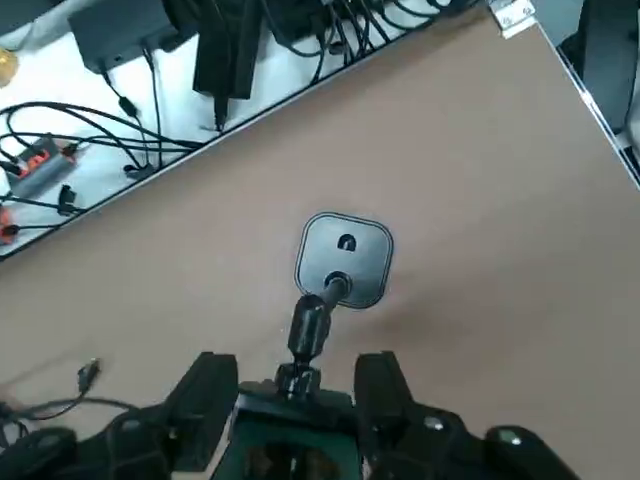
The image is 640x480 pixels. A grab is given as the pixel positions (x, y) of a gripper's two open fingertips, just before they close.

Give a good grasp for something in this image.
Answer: [[75, 376], [98, 380]]

